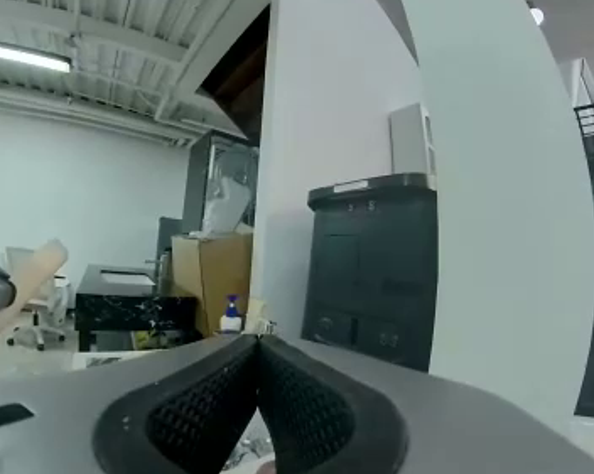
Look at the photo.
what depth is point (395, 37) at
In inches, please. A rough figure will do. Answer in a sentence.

The estimated depth of point (395, 37) from the camera is 87 inches.

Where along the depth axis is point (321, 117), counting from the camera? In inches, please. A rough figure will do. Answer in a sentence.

In camera coordinates, point (321, 117) has a depth of 53 inches.

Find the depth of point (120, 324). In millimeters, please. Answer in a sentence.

Measured from the camera, point (120, 324) is 864 millimeters away.

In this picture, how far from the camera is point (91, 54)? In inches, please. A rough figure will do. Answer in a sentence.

Along the camera's viewing axis, point (91, 54) is 69 inches out.

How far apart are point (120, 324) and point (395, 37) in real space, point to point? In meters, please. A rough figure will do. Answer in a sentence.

The real-world distance between point (120, 324) and point (395, 37) is approximately 3.33 meters.

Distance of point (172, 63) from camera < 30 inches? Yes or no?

No.

